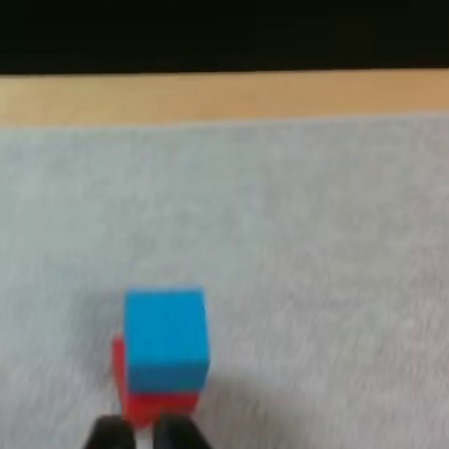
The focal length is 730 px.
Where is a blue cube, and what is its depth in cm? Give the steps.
Pixel: (165, 321)
Endpoints: (165, 291), (168, 392)
Span in pixels = √((168 − 165)² + (392 − 291)²) = 101 px
Actual span ≈ 5.1 cm
Depth = focal length × actual span / span in pixels = 730 × 5.1 / 101 = 36.9 cm
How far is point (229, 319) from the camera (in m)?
0.440
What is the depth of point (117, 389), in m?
0.416
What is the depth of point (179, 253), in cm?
46.3
